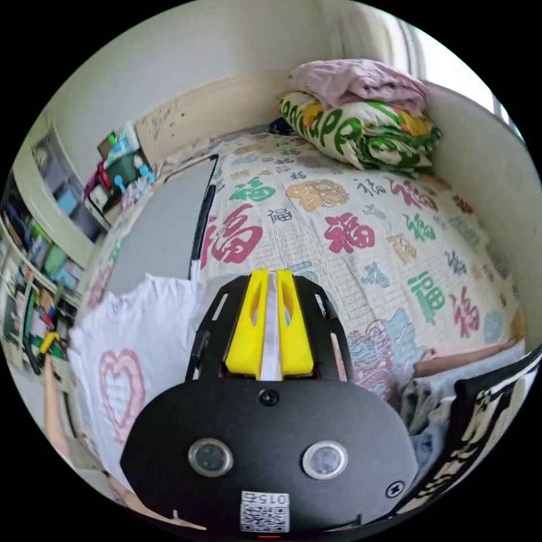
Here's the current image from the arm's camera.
[request] How much distance separates the camera from point 382,235, in centimetres?
[reply] 27.9 centimeters
[request] Point 332,148 — depth, in centimetres?
[reply] 42.9 centimeters
[request] So how far away from us is point 375,373 in this picture, in centimetres?
[reply] 16.5 centimeters
[request] Could you tell me how far apart point 332,148 and point 180,320 really are, in centimetres?
[reply] 66.1 centimeters
